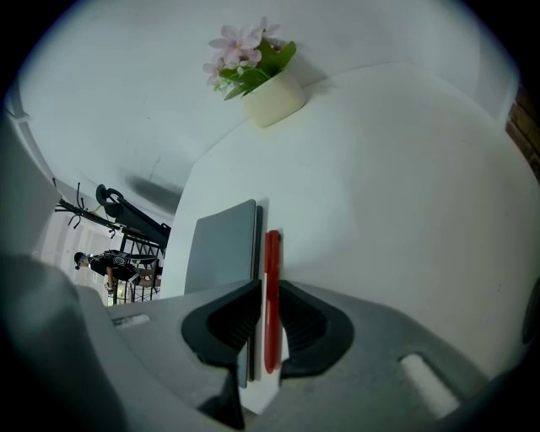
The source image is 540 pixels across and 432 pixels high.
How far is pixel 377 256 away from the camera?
8.5 centimetres

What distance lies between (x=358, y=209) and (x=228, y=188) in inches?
8.61

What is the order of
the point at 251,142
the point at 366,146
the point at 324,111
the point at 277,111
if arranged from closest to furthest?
the point at 366,146, the point at 324,111, the point at 277,111, the point at 251,142

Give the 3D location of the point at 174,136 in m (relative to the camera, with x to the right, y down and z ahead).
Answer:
(-0.371, -0.309, 0.378)

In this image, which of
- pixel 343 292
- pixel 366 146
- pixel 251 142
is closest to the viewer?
pixel 343 292

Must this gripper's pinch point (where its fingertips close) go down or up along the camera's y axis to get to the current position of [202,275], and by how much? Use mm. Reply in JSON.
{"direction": "down", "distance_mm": 37}

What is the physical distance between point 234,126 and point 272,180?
336 millimetres

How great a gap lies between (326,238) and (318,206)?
3.5 centimetres

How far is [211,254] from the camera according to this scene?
0.579 feet

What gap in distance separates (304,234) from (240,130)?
368 mm

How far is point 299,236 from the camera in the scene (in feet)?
0.424

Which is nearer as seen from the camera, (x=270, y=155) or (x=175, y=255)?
(x=270, y=155)

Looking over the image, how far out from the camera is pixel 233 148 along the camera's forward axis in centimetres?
30.7

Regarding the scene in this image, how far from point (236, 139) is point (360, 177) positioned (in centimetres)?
32.8

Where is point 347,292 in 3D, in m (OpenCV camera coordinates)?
(0.065, 0.064, 0.088)

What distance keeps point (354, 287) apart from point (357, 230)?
4.9 cm

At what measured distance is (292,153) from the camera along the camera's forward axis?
6.97 inches

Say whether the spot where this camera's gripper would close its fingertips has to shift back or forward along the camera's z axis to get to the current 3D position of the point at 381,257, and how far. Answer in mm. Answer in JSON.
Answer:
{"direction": "back", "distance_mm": 24}

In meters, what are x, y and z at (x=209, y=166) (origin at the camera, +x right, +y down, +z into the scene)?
(-0.186, -0.152, 0.358)

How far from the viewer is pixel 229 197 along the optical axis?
0.227m

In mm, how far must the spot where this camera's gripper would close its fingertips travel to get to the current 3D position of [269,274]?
27

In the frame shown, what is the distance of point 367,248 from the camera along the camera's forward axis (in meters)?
0.091

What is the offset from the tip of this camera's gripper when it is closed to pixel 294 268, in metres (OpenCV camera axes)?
(0.031, 0.000, 0.014)

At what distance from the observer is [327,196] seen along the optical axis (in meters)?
0.127

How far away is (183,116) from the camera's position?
314 millimetres

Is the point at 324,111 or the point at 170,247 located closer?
the point at 324,111
